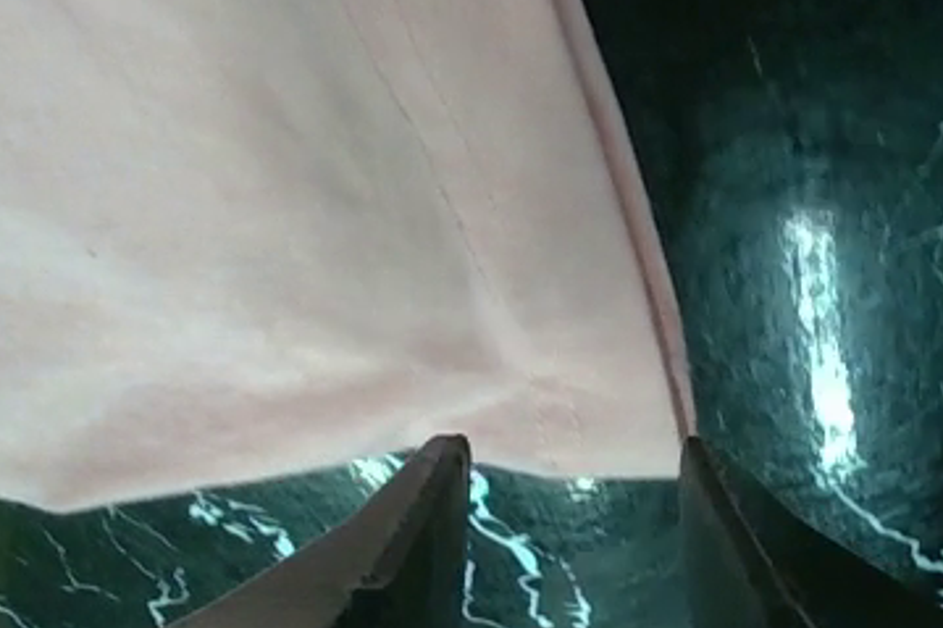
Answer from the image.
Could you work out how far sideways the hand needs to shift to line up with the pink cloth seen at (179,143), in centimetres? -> 5.7 cm to the left
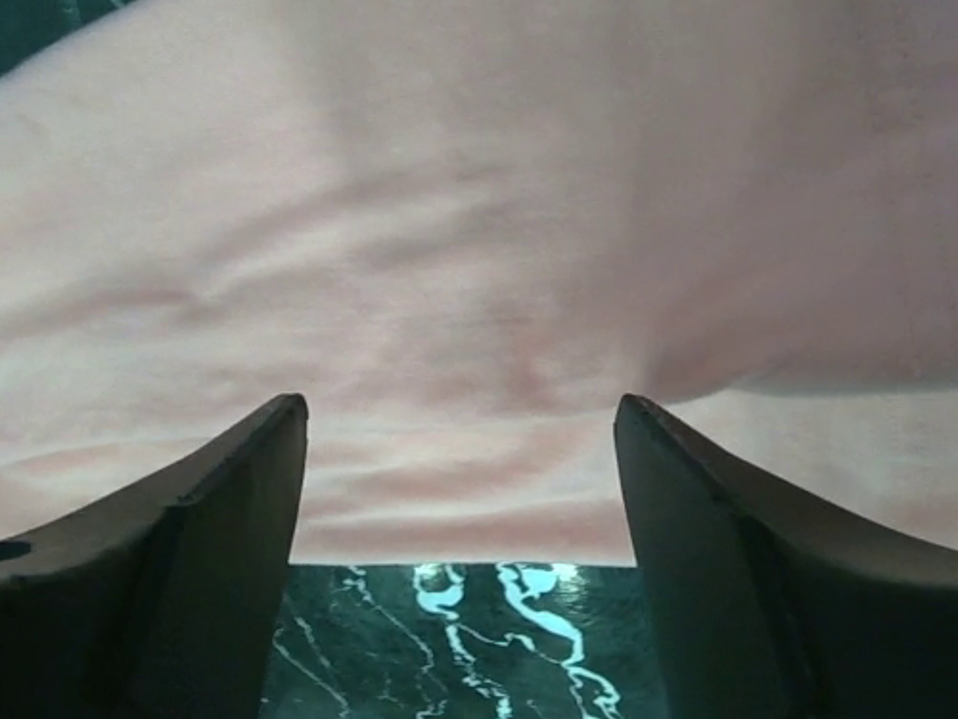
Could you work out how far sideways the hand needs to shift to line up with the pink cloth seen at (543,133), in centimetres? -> 1.8 cm to the right
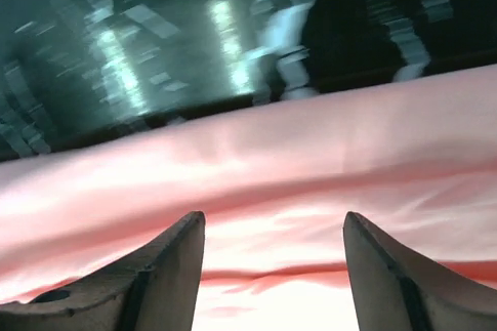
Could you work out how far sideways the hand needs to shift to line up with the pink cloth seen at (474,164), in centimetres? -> 7.6 cm to the right
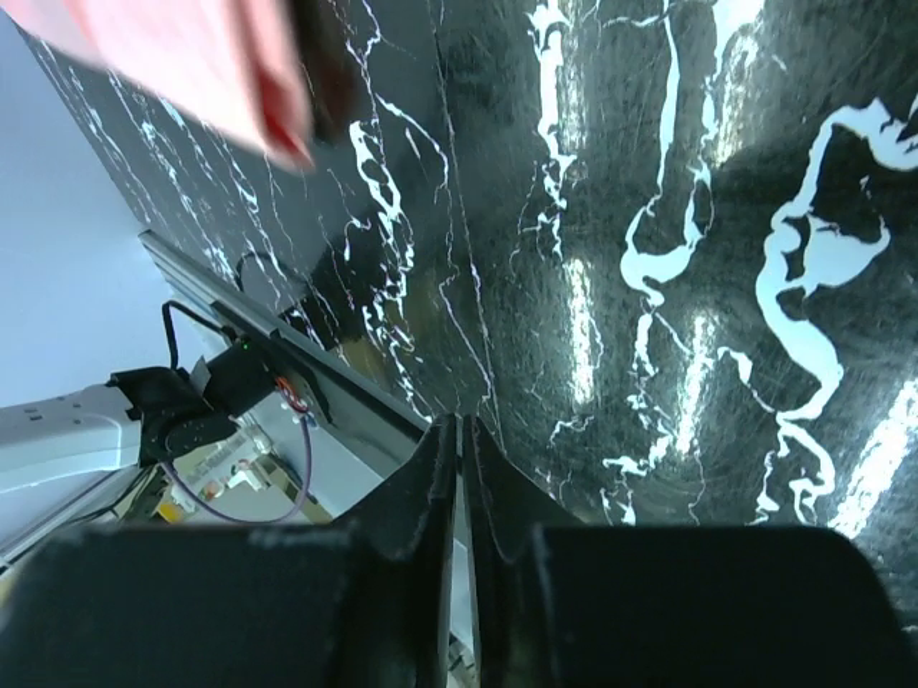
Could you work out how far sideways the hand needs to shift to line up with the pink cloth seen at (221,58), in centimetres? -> 11.7 cm to the left
